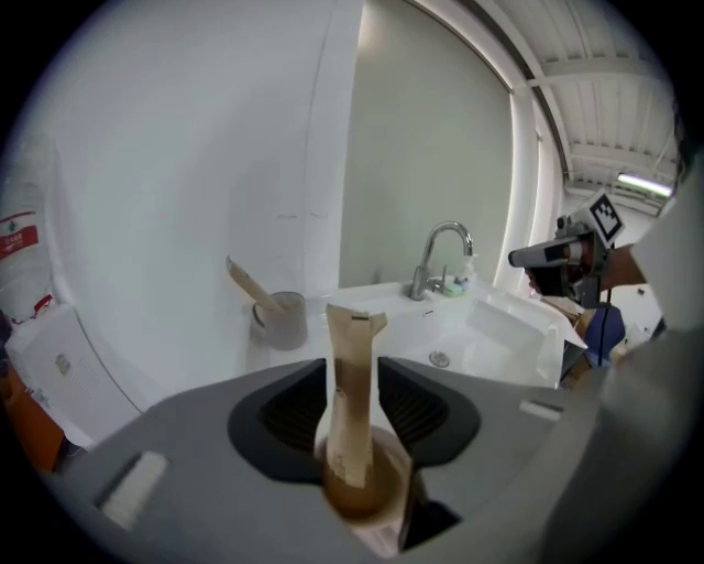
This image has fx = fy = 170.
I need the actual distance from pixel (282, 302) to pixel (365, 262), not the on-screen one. Around 15.8 inches
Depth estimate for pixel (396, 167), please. Around 21.9 inches
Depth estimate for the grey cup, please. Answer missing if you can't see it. Around 11.1 inches
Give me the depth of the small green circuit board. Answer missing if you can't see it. missing
